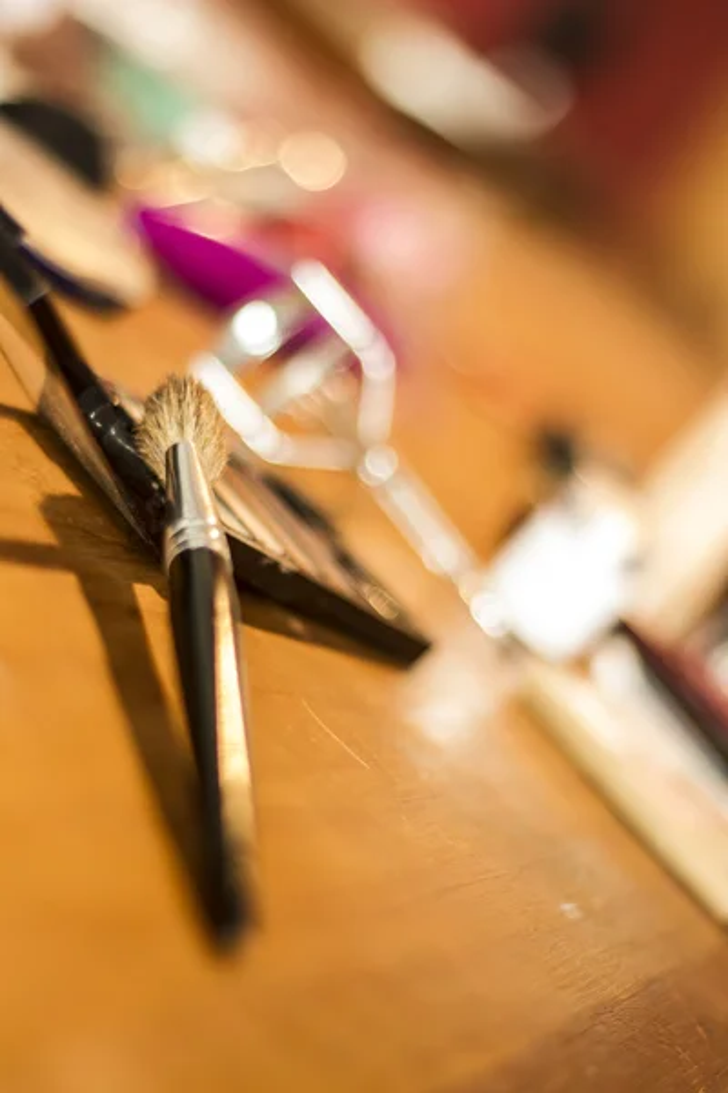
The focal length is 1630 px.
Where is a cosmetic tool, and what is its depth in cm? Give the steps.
Location: (202, 629)
Opposite edges: (175, 377), (235, 929)
Apparent size = √((235 - 175)² + (929 - 377)²) = 555 px
Real size ≈ 10.7 cm
Distance = focal length · real size / apparent size = 1630 · 10.7 / 555 = 31.4 cm
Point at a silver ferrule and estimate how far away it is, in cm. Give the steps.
Location: (190, 507)
Opposite edges: (181, 441), (197, 549)
Apparent size = √((197 - 181)² + (549 - 441)²) = 109 px
Real size ≈ 2.3 cm
Distance = focal length · real size / apparent size = 1630 · 2.3 / 109 = 34.4 cm
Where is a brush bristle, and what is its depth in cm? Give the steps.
Location: (182, 425)
Opposite edges: (157, 388), (217, 478)
Apparent size = √((217 - 157)² + (478 - 388)²) = 108 px
Real size ≈ 2.4 cm
Distance = focal length · real size / apparent size = 1630 · 2.4 / 108 = 36.2 cm
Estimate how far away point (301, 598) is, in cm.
40.6
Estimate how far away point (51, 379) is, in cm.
39.2
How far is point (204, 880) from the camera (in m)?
0.290
